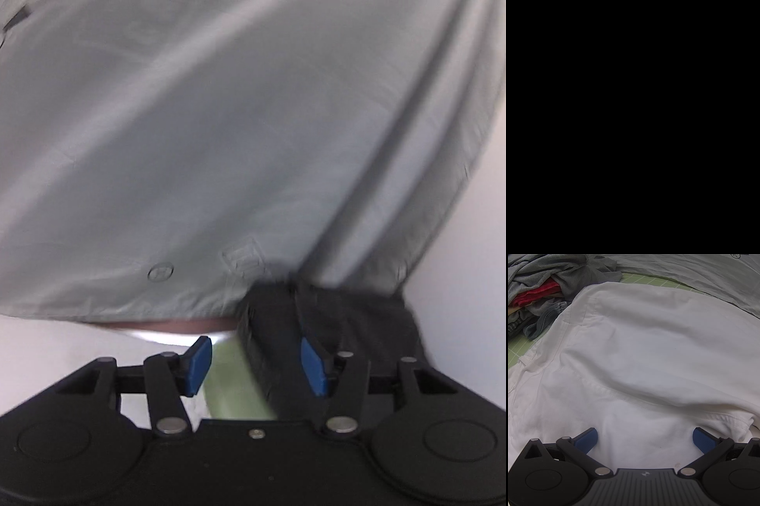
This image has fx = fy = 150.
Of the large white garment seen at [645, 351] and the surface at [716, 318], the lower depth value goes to the large white garment seen at [645, 351].
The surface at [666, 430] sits 5.7 inches from the camera.
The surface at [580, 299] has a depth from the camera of 8.4 inches.
